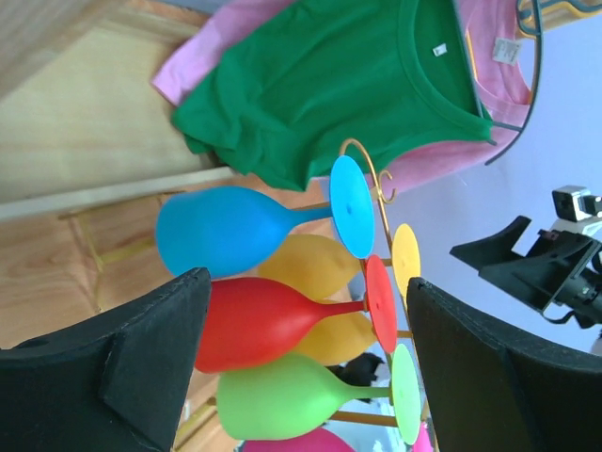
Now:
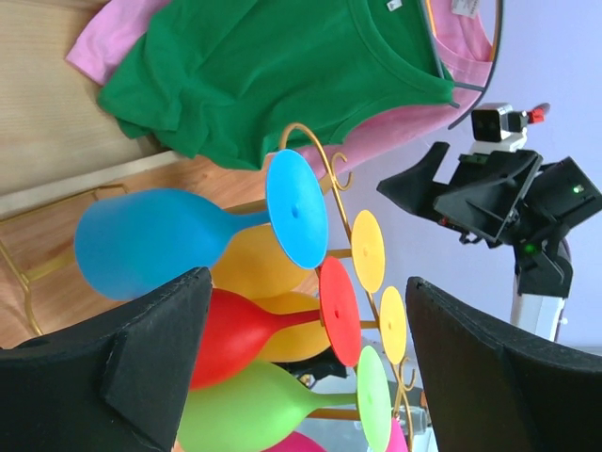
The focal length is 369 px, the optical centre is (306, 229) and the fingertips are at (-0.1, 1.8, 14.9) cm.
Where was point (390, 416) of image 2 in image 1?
[419, 419]
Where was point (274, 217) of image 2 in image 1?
[334, 208]
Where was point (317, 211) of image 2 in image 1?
[366, 212]
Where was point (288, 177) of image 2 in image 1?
[344, 179]
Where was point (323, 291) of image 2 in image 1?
[368, 282]
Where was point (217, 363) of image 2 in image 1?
[264, 343]
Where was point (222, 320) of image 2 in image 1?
[272, 304]
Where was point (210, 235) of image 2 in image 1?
[272, 227]
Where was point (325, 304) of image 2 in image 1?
[370, 293]
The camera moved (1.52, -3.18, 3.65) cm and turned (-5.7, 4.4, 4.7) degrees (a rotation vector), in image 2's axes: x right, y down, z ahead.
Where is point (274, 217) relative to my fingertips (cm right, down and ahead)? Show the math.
In image 1: (334, 208)
Lens distortion: small
Without the rotation = (334, 208) rotated by (5.7, -4.4, -4.7) degrees = (302, 170)
Disparity in y = 170 − 217 = -47 px
Pixels from centre = 170 − 229 = -59 px
Depth = (focal length × move down − pixels from centre × move ahead) / disparity = (369 × (-3.18) − (-59) × 3.65) / (-47) = (-1173.42 − (-215.35)) / (-47) = -958.07 / (-47) = 20.4 cm
Right of the camera = (x − centre x) × depth / focal length = (274 − 306) × 20.4 / 369 = -1.8 cm
Down from the camera = (y − centre y) × depth / focal length = (217 − 229) × 20.4 / 369 = -0.7 cm
From the fingertips = (right, down, depth) − fingertips = (-1.8, -0.7, 20.4) − (-0.1, 1.8, 14.9) = (-1.7, -2.5, 5.5) cm
Between the fingers? no
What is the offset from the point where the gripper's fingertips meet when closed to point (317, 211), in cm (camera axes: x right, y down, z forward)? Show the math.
In image 1: (366, 212)
Lens distortion: small
Without the rotation = (366, 212) rotated by (5.7, -4.4, -4.7) degrees = (335, 172)
Disparity in y = 172 − 211 = -39 px
Pixels from centre = 172 − 229 = -57 px
Depth = (focal length × move down − pixels from centre × move ahead) / disparity = (369 × (-3.18) − (-57) × 3.65) / (-39) = (-1173.42 − (-208.05)) / (-39) = -965.37 / (-39) = 24.8 cm
Right of the camera = (x − centre x) × depth / focal length = (317 − 306) × 24.8 / 369 = 0.7 cm
Down from the camera = (y − centre y) × depth / focal length = (211 − 229) × 24.8 / 369 = -1.2 cm
From the fingertips = (right, down, depth) − fingertips = (0.7, -1.2, 24.8) − (-0.1, 1.8, 14.9) = (0.8, -3.0, 9.9) cm
Between the fingers? no
